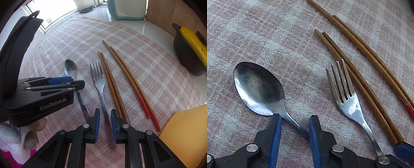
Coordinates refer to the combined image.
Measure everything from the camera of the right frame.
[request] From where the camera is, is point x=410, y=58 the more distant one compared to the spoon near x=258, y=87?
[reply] Yep.
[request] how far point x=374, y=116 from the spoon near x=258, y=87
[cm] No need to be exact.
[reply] 12 cm.
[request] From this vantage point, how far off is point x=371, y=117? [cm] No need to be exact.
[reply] 15 cm.
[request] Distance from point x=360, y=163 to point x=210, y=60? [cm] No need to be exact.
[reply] 14 cm.
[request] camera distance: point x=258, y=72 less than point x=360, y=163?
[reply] Nope.
